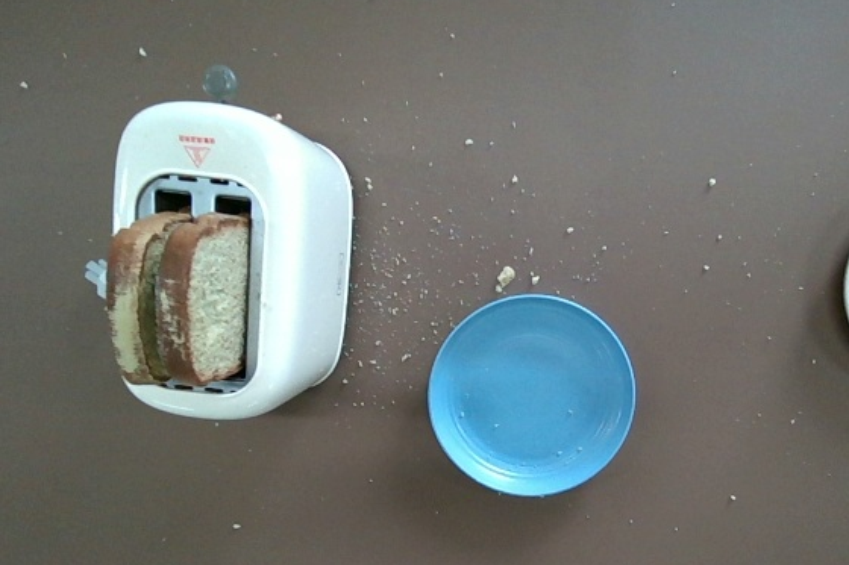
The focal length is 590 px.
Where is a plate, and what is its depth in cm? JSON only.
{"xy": [531, 390], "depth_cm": 58.0}
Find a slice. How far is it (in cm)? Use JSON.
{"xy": [137, 246], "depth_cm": 34.1}
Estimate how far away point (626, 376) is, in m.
0.559
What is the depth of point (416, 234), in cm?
55.7
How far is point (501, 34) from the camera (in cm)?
52.7
